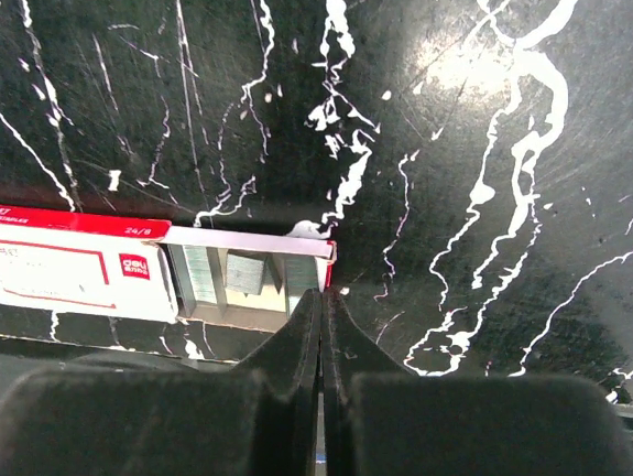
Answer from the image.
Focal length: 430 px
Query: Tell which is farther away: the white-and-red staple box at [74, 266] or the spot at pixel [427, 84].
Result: the white-and-red staple box at [74, 266]
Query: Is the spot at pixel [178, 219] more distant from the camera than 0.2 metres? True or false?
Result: false
